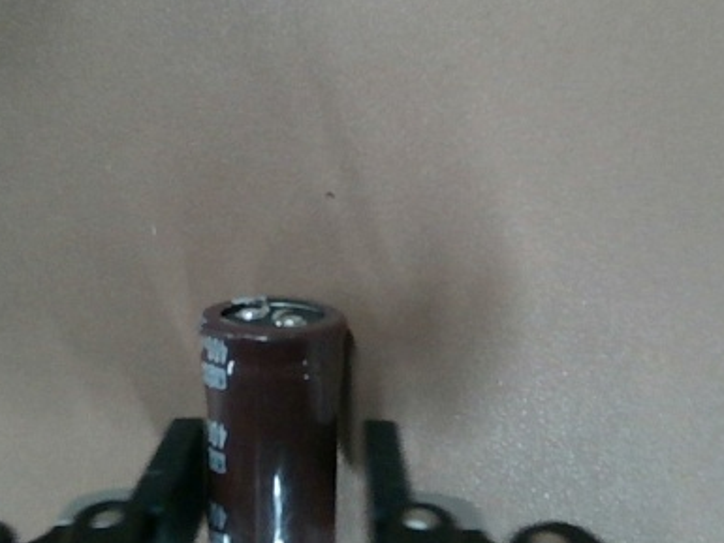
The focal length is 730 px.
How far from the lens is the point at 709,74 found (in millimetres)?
151

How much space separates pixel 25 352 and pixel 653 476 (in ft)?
0.472

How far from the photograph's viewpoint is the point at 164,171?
0.156m

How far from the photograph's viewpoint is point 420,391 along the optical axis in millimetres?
165

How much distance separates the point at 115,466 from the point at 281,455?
0.054 metres

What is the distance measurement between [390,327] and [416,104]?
0.049m

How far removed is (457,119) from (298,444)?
2.89 inches

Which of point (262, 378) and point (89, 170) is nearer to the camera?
point (262, 378)

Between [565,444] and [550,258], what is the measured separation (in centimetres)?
4.2

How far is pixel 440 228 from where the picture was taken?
0.518ft

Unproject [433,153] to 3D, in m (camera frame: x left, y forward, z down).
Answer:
(-0.015, 0.155, -0.025)

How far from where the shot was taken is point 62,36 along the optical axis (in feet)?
0.495

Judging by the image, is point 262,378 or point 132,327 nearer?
point 262,378

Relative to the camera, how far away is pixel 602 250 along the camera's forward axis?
15.8cm

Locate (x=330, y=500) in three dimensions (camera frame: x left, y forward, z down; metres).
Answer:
(0.007, 0.149, 0.045)

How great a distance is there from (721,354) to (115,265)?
134 millimetres

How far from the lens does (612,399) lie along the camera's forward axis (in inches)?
6.47

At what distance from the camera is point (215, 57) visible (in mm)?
152

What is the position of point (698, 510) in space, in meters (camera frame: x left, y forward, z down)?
(-0.074, 0.169, 0.053)

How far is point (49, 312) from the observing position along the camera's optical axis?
163 mm
